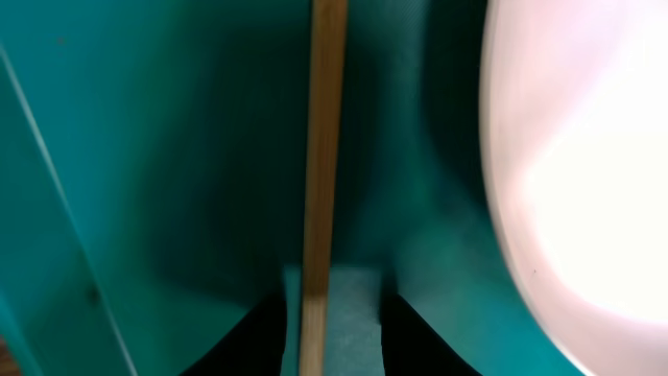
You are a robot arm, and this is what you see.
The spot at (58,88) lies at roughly 0.08 meters from the camera.
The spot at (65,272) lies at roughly 0.09 meters from the camera.
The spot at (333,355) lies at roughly 0.10 meters from the camera.
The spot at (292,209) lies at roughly 0.09 meters from the camera.
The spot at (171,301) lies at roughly 0.10 meters from the camera.
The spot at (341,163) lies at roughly 0.08 meters from the camera.
